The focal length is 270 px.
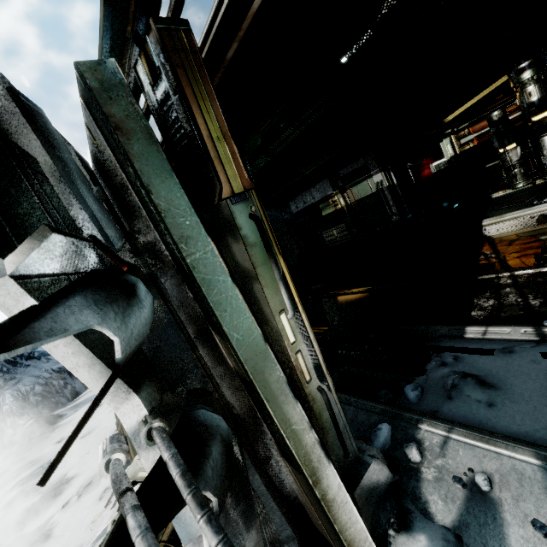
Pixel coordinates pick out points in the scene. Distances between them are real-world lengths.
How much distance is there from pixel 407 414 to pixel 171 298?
207cm

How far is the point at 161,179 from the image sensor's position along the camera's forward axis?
44.2 inches

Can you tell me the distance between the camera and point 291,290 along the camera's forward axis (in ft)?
4.34

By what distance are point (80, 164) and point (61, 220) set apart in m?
0.39

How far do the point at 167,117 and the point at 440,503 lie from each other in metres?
2.45

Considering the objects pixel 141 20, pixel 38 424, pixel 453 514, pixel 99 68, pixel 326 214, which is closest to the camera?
pixel 99 68

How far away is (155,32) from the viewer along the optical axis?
3.09 ft

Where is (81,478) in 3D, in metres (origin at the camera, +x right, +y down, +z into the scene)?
(-2.97, 3.16, 4.23)

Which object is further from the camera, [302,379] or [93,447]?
[93,447]

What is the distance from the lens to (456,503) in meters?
1.54

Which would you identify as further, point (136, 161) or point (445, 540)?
point (445, 540)

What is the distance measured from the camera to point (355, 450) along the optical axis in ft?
5.37

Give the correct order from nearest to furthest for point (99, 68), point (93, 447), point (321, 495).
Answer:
point (99, 68) → point (321, 495) → point (93, 447)

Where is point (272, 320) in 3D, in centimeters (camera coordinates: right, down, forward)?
(-1, 22, 128)

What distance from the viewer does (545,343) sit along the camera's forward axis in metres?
2.79

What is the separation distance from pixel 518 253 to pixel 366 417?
4100mm

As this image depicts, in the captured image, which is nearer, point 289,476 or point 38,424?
point 289,476

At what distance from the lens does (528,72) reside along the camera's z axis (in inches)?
183

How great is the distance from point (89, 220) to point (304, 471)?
1673 millimetres

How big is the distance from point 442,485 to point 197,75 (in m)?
2.48

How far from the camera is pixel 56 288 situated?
3.23ft

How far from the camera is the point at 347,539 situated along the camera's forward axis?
137cm

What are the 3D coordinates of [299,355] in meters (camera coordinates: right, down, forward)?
(0.13, 0.41, 1.35)
